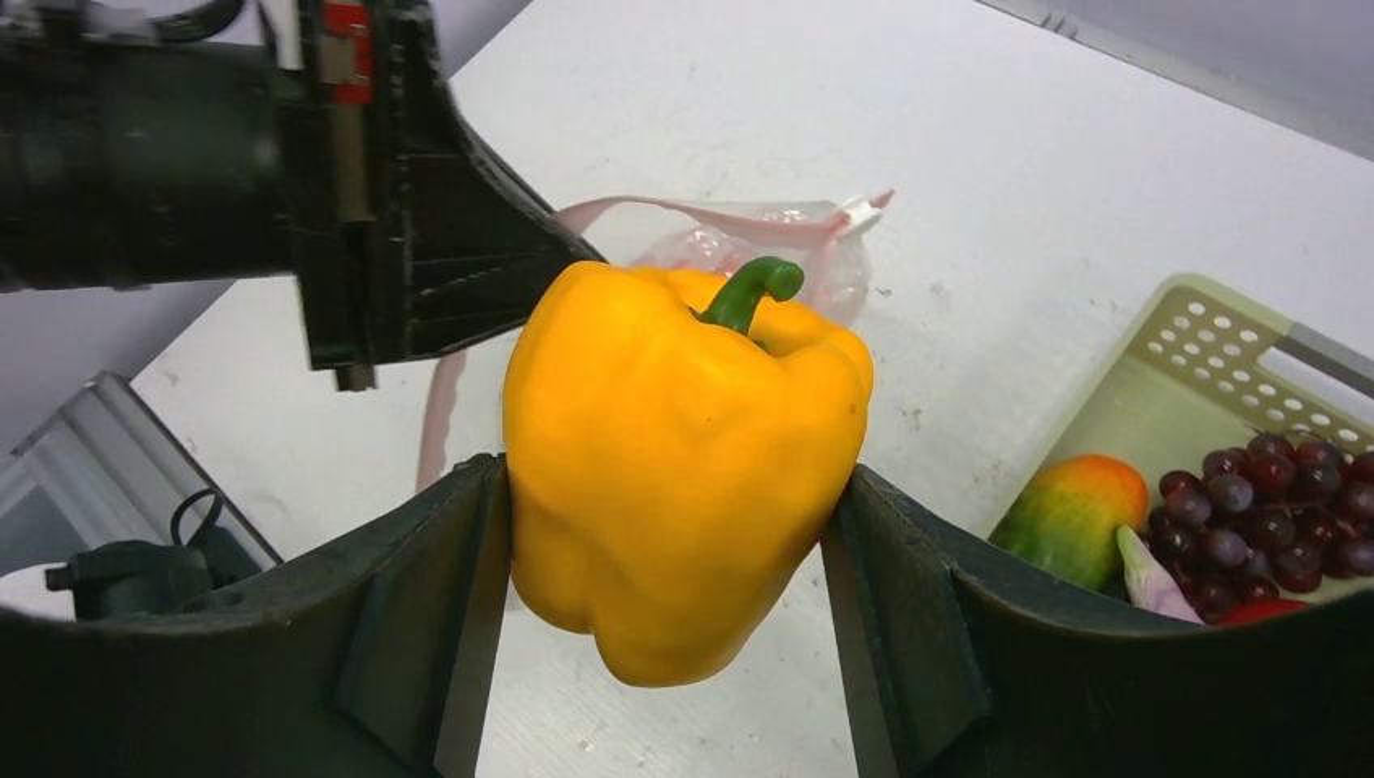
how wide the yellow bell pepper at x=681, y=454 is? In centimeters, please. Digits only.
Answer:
6.6
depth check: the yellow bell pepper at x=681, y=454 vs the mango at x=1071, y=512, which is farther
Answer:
mango
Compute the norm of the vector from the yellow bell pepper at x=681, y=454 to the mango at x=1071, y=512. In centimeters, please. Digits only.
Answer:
34.0
